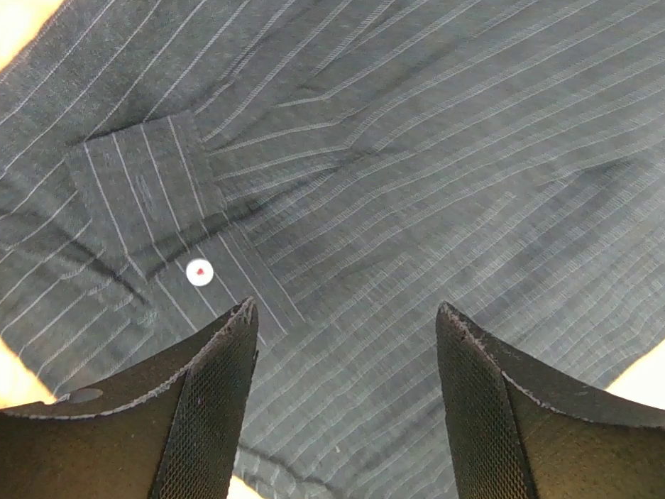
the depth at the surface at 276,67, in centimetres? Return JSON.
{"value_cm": 20}

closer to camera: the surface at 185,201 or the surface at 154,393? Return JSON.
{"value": "surface at 154,393"}

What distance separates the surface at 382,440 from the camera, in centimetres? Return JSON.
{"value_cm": 27}

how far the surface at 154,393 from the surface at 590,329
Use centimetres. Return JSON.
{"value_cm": 25}

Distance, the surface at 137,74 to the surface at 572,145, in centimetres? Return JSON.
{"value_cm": 20}

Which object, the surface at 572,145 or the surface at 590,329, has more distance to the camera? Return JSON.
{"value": "surface at 590,329"}

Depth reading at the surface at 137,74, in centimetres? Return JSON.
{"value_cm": 20}

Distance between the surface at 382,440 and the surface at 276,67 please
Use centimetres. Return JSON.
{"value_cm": 21}

